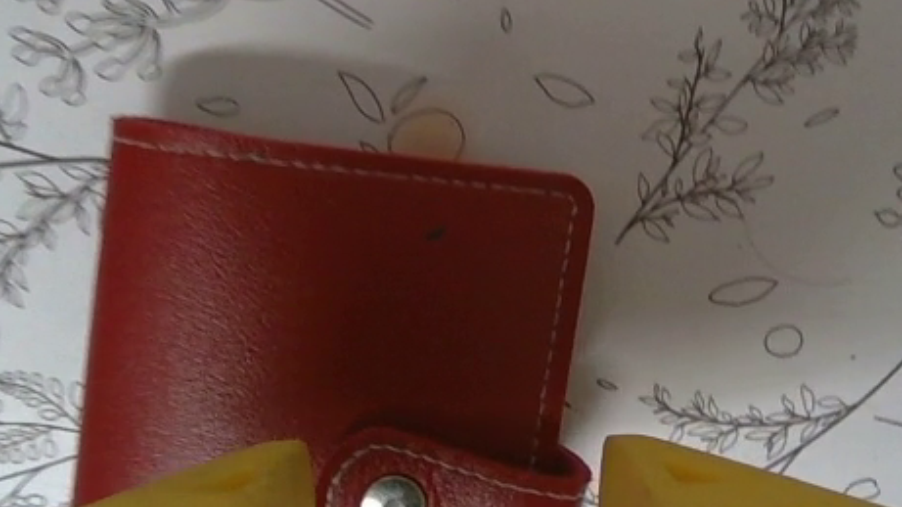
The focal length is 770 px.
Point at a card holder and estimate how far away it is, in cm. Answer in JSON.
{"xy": [325, 280], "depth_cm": 11.4}
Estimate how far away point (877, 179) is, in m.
0.12
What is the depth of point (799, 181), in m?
0.12
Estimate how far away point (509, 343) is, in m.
0.12
